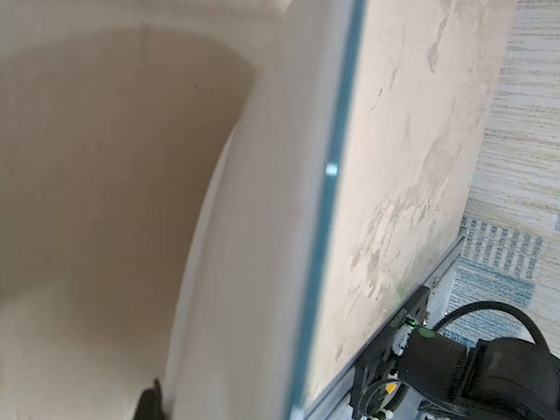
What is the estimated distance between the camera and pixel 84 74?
10.3cm

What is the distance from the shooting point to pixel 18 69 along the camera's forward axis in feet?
0.29

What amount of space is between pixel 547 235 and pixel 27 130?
75.4cm

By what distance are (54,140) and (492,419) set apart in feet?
1.44

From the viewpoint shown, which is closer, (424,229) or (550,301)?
(424,229)

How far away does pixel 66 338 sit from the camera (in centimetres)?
12.4

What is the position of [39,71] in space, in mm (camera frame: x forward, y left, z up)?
(92, 62, 34)

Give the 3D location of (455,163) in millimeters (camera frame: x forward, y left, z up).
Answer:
(550, -201, 55)

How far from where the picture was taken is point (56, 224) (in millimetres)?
108

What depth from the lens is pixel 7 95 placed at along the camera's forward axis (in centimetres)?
8.7

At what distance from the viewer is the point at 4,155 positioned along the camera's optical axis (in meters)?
0.09

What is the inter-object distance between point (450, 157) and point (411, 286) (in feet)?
0.48

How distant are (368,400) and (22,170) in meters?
0.44

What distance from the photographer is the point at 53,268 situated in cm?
11.2

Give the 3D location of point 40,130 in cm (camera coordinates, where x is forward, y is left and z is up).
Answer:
(9.7, 6.4, 2.0)

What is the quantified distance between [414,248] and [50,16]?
0.45 m

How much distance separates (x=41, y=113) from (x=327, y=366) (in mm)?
309

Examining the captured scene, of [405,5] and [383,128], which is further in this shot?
[383,128]

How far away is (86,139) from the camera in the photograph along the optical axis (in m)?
0.11

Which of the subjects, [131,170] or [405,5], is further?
[405,5]

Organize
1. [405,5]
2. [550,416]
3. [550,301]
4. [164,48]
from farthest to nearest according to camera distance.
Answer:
1. [550,301]
2. [550,416]
3. [405,5]
4. [164,48]

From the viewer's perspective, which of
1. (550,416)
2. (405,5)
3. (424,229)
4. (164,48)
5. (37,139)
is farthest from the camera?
(424,229)

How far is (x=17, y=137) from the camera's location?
3.62 inches
